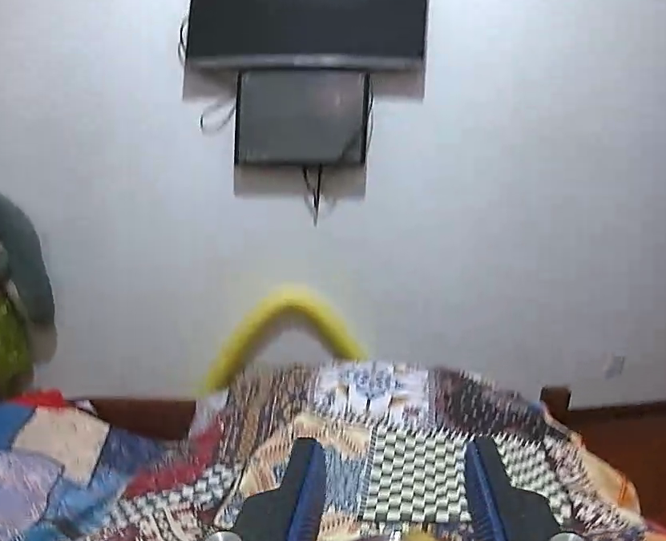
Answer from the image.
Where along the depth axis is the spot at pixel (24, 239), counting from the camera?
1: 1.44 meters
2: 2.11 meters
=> 1: 1.44 meters
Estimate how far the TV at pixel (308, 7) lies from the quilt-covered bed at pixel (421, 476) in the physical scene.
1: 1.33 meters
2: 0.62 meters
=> 1: 1.33 meters
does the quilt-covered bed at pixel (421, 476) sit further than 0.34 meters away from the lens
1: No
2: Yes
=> 2: Yes
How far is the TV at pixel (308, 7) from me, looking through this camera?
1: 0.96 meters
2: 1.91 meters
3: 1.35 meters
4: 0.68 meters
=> 3: 1.35 meters
